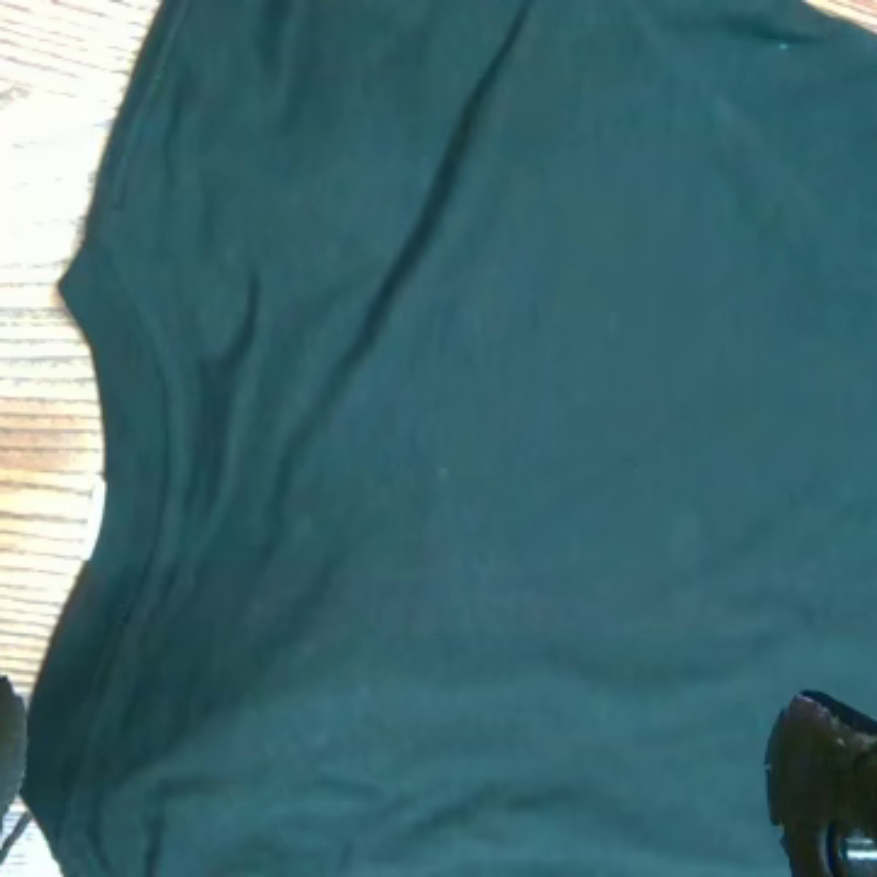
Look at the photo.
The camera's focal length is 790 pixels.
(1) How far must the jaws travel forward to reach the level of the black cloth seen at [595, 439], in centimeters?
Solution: 21.3 centimeters
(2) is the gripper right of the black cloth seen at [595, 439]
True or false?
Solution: false
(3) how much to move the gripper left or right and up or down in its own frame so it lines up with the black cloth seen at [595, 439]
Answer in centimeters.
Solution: 7.6 centimeters to the right, 6.6 centimeters down
